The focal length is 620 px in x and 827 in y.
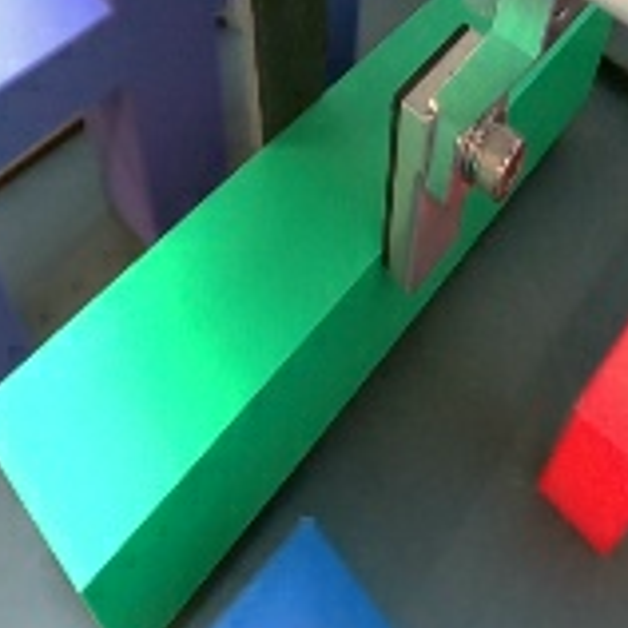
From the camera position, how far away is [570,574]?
0.494 feet

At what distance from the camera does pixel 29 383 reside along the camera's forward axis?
0.428ft

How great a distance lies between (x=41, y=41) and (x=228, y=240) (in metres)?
0.05

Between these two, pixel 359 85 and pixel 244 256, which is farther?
pixel 359 85

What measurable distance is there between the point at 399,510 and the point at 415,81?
8.0 centimetres

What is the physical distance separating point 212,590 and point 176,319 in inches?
1.96

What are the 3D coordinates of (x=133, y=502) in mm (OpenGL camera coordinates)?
(-34, -27, -118)

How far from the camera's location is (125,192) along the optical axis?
190 millimetres

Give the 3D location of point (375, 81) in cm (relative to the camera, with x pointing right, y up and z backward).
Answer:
(1.8, 5.0, -17.8)

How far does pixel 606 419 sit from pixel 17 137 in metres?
0.14

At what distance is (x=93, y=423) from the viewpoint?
0.13 meters

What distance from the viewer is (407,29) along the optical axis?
0.19m

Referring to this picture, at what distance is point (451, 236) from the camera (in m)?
0.15

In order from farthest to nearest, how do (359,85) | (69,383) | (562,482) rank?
1. (359,85)
2. (562,482)
3. (69,383)

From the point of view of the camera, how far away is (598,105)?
0.23 m

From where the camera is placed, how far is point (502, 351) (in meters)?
0.18

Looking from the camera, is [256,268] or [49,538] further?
[256,268]

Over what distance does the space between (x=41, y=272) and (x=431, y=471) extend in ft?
0.41

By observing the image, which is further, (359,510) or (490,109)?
(359,510)

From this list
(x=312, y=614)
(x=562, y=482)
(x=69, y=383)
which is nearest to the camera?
(x=312, y=614)

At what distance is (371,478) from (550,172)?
0.11m

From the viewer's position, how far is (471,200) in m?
0.18

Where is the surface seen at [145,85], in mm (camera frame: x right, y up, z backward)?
(-43, 44, -159)
